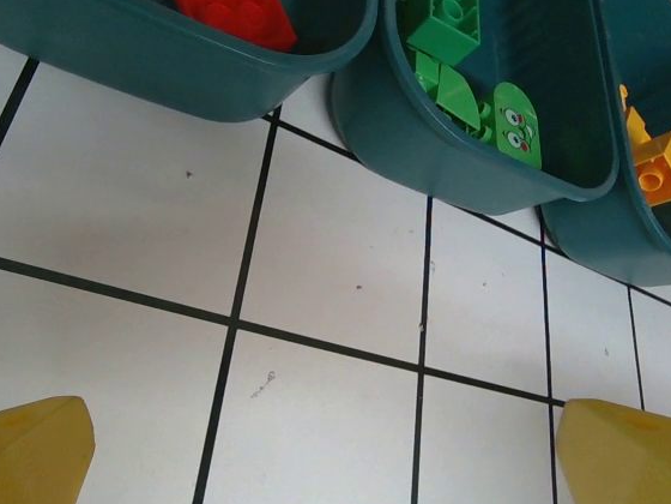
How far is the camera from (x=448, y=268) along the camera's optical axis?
0.27m

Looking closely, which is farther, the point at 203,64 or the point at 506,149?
the point at 506,149

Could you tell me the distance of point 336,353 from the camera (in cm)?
21.3

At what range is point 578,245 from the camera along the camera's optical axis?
305mm

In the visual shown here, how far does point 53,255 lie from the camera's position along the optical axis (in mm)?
162

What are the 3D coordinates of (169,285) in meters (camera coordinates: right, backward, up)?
(-0.064, -0.181, -0.013)

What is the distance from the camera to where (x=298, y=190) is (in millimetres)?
225

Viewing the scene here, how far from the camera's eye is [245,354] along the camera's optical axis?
19.0 centimetres

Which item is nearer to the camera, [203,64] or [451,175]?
[203,64]

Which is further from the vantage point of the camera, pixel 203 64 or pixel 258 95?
pixel 258 95

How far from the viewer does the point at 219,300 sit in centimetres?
19.0

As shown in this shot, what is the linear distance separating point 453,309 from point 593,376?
0.12 metres

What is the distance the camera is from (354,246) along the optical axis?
23.4 centimetres

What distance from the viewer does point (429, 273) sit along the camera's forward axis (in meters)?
0.26

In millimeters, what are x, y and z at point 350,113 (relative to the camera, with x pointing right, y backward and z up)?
(7, -227, 66)

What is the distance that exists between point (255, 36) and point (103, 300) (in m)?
0.13

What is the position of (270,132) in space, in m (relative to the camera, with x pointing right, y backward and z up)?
(-0.031, -0.225, 0.057)

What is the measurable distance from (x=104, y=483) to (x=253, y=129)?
154 millimetres

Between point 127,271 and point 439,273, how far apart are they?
0.523 ft

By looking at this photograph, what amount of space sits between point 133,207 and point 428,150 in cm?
12.7

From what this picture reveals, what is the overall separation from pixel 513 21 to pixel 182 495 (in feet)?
1.19

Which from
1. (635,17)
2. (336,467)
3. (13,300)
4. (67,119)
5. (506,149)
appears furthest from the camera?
(635,17)

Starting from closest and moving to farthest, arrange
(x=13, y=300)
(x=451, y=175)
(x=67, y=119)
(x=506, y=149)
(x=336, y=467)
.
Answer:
(x=13, y=300) < (x=67, y=119) < (x=336, y=467) < (x=451, y=175) < (x=506, y=149)
